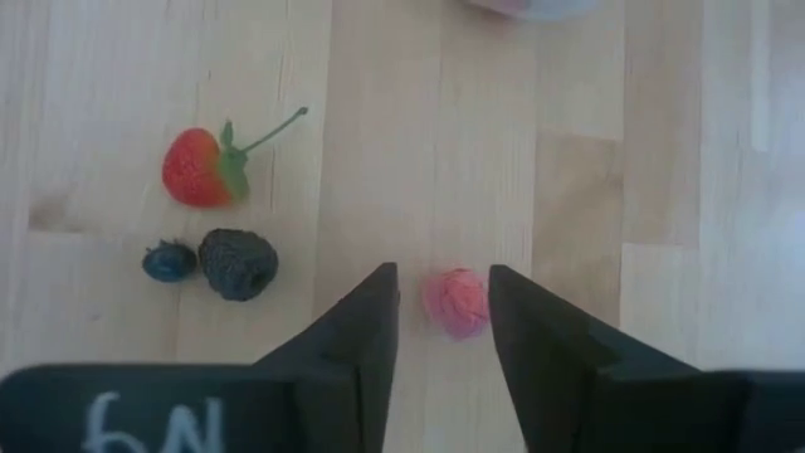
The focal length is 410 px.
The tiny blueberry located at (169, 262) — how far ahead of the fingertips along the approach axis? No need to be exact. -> About 3 cm
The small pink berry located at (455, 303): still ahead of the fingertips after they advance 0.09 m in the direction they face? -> No
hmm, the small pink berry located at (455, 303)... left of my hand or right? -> Right
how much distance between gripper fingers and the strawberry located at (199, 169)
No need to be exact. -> About 9 cm
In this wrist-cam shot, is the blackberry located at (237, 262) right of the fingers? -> No
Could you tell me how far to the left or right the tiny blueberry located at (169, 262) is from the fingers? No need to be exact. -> 9 cm left
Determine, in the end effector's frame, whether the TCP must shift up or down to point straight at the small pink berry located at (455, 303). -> Down
